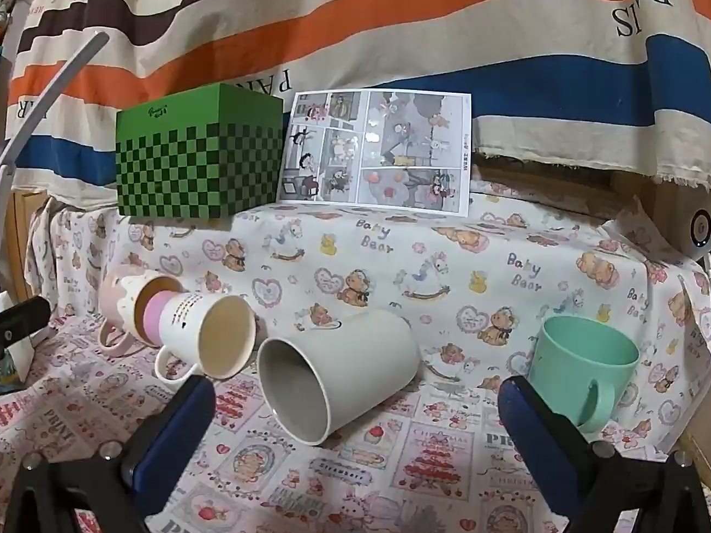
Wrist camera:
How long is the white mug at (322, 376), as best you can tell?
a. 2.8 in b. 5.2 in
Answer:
b. 5.2 in
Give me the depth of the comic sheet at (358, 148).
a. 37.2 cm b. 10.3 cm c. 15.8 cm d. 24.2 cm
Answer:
a. 37.2 cm
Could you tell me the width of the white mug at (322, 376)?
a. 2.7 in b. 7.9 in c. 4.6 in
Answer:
a. 2.7 in
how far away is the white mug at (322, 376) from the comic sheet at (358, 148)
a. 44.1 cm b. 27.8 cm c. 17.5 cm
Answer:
b. 27.8 cm
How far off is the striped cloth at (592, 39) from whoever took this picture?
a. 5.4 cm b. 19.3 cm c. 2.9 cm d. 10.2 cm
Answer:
b. 19.3 cm
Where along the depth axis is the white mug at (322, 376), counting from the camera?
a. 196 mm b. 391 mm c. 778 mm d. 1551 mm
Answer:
a. 196 mm
